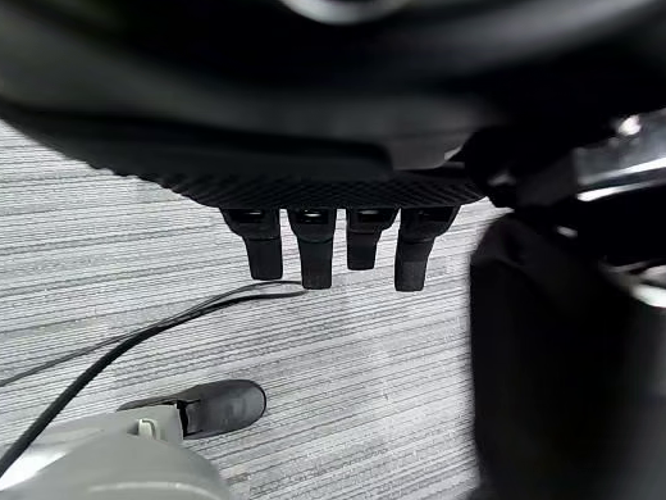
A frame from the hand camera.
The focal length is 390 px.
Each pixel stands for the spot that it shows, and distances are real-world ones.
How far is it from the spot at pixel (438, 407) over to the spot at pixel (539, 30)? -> 700mm
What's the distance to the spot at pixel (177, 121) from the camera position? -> 59mm
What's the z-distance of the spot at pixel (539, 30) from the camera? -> 47mm
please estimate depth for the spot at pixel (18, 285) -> 555mm
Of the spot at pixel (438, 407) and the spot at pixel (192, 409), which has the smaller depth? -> the spot at pixel (192, 409)
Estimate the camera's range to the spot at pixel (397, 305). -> 663mm
